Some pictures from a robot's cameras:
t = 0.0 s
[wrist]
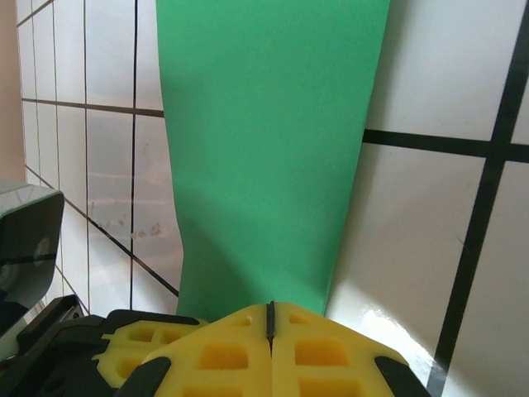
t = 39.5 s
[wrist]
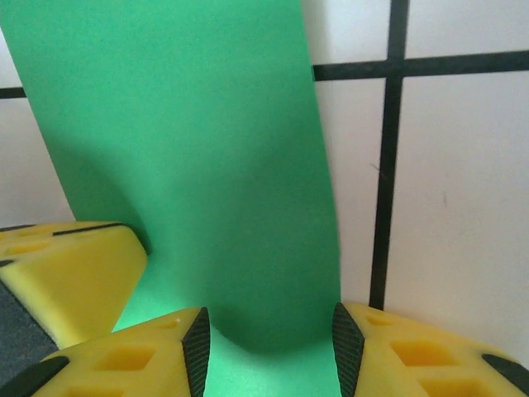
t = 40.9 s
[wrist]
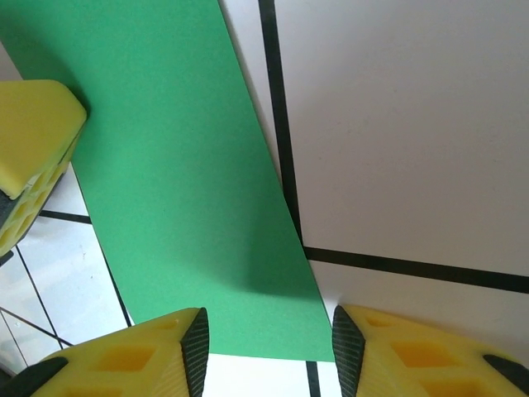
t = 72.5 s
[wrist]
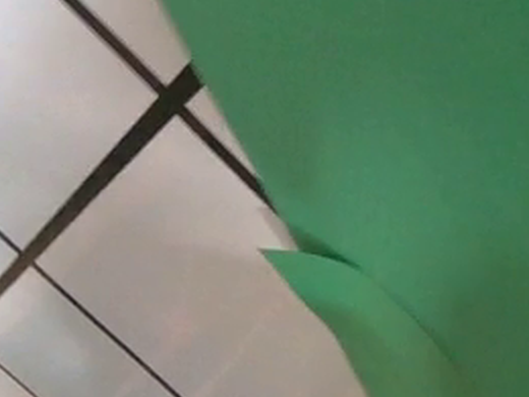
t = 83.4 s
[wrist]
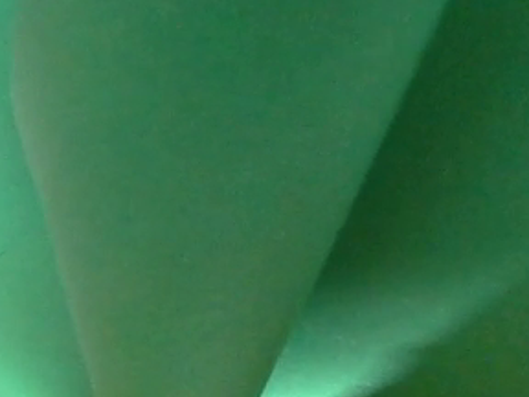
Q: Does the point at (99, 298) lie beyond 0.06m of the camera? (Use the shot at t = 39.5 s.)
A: yes
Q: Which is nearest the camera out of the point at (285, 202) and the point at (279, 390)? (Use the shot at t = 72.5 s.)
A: point at (285, 202)
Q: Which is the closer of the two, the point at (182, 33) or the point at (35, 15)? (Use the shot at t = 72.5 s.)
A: point at (182, 33)
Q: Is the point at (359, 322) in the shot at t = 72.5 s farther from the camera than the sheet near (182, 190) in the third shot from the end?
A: yes
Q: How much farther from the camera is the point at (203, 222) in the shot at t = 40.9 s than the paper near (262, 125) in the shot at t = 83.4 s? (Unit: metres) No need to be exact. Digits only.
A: 0.04
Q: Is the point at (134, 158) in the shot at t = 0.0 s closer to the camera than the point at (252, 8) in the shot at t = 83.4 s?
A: no
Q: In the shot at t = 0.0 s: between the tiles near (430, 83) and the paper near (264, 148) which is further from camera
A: paper
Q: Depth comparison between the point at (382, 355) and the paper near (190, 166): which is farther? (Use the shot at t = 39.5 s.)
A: paper near (190, 166)
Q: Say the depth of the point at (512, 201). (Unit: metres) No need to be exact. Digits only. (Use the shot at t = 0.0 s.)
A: 0.07
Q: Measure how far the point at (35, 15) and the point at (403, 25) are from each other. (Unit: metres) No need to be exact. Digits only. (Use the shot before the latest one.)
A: 0.07
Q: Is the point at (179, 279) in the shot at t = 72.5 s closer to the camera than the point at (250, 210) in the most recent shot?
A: no
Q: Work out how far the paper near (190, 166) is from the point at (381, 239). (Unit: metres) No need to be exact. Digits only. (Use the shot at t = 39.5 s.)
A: 0.06
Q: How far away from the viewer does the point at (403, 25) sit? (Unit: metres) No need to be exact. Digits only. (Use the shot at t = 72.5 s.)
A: 0.09
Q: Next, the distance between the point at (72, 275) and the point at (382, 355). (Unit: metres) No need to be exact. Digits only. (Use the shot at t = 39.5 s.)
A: 0.08
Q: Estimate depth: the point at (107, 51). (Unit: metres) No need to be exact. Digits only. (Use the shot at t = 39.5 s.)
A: 0.10
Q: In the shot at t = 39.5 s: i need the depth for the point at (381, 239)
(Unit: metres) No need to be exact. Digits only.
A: 0.08
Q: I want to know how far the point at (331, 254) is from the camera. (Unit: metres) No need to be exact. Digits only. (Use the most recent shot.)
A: 0.07
